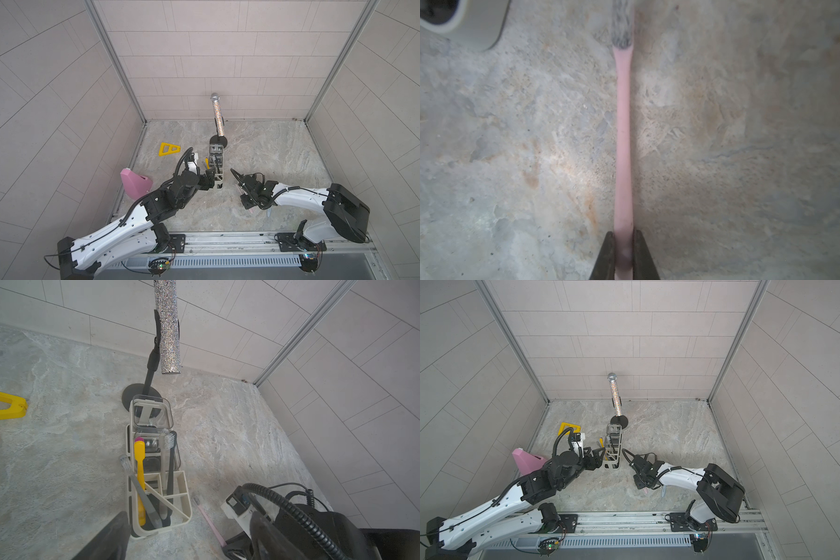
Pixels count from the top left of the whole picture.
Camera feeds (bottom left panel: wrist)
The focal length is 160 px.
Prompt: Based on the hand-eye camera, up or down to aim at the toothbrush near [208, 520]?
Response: down

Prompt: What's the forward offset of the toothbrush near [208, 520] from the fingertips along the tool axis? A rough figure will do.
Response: 156 mm

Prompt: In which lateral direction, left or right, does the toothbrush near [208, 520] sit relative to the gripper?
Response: right

